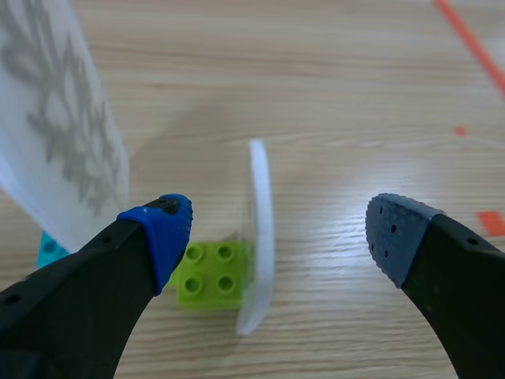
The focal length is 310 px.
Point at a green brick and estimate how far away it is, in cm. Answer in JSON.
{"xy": [209, 272], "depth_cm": 15.1}
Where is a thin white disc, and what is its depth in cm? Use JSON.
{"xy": [259, 229], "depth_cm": 19.2}
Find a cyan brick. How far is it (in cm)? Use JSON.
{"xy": [50, 251], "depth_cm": 14.9}
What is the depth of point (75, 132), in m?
0.112
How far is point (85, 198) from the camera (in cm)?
11.7
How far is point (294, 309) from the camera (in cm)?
17.0
